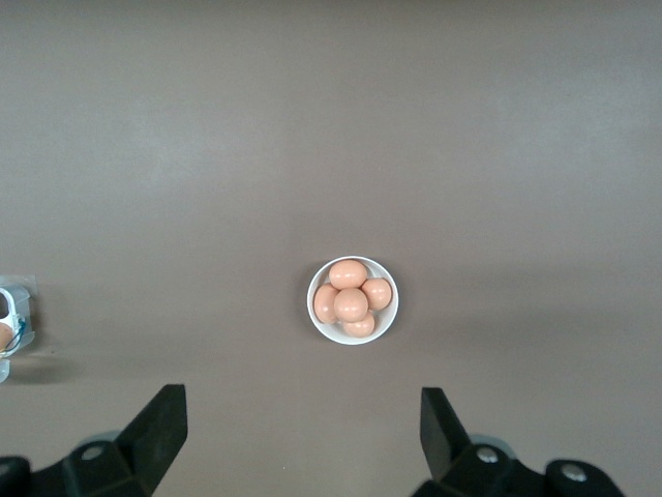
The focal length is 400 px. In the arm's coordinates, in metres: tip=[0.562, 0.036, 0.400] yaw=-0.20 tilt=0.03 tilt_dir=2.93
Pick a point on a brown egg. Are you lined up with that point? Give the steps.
Brown egg: at (348, 273)
Going straight down, the gripper lands at: (331, 263)
Offset right in the image ≈ 0.022 m
Offset up in the image ≈ -0.013 m
Image right, in the arm's axes = (cos(yaw), sin(yaw)) = (cos(-0.20), sin(-0.20)) = (0.980, -0.199)
Image up, in the arm's axes = (-sin(yaw), cos(yaw)) = (0.199, 0.980)
Move = offset right × image right + offset up × image up = 0.022 × (0.980, -0.199) + (-0.013) × (0.199, 0.980) = (0.019, -0.017) m
Target = tip + move = (0.562, 0.036) + (0.019, -0.017) = (0.581, 0.019) m
Distance to move = √(0.019² + (-0.017)²) = 0.025 m
Lined up (within 0.02 m)? 0.025 ≥ 0.02, so no
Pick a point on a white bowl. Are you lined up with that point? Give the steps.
White bowl: at (385, 316)
Going straight down, the gripper lands at: (331, 263)
Offset right in the image ≈ 0.072 m
Offset up in the image ≈ -0.071 m
Image right, in the arm's axes = (cos(yaw), sin(yaw)) = (cos(-0.20), sin(-0.20)) = (0.980, -0.199)
Image up, in the arm's axes = (-sin(yaw), cos(yaw)) = (0.199, 0.980)
Move = offset right × image right + offset up × image up = 0.072 × (0.980, -0.199) + (-0.071) × (0.199, 0.980) = (0.056, -0.084) m
Target = tip + move = (0.562, 0.036) + (0.056, -0.084) = (0.618, -0.048) m
Distance to move = √(0.056² + (-0.084)²) = 0.101 m
Lined up (within 0.02 m)? 0.101 ≥ 0.02, so no
